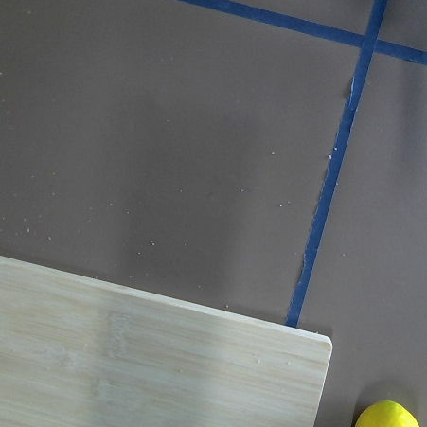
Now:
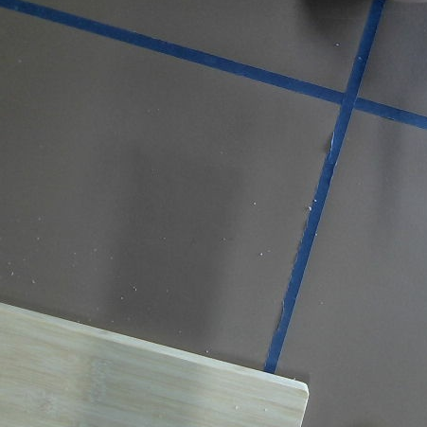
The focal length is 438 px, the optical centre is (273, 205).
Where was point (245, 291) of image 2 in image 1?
[265, 243]
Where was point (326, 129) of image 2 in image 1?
[345, 73]
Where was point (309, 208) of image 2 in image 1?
[329, 157]
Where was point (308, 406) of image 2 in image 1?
[331, 360]
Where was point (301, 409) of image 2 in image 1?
[325, 362]
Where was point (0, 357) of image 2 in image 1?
[18, 313]
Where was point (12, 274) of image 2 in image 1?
[28, 230]
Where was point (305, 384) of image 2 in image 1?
[328, 338]
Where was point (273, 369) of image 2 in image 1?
[294, 323]
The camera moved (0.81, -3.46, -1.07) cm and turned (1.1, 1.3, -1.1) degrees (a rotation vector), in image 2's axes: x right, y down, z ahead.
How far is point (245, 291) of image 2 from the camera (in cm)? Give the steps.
In image 1: (265, 243)
Lens distortion: small
Corrected for the turn = (265, 243) rotated by (-1.1, -1.3, 1.1) degrees = (254, 251)
Parallax in y = 251 - 291 = -40 px
Pixels from centre = 251 - 205 = 46 px
Depth = (focal length · move down - pixels from centre · move ahead) / parallax = (438 · (-3.46) - 46 · (-1.07)) / (-40) = (-1515.48 - (-49.22)) / (-40) = -1466.26 / (-40) = 36.7 cm
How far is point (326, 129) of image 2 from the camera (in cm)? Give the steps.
In image 1: (345, 73)
Lens distortion: small
Corrected for the turn = (345, 73) rotated by (-1.1, -1.3, 1.1) degrees = (337, 84)
Parallax in y = 84 - 129 = -45 px
Pixels from centre = 84 - 205 = -121 px
Depth = (focal length · move down - pixels from centre · move ahead) / parallax = (438 · (-3.46) - (-121) · (-1.07)) / (-45) = (-1515.48 - 129.47) / (-45) = -1644.95 / (-45) = 36.6 cm
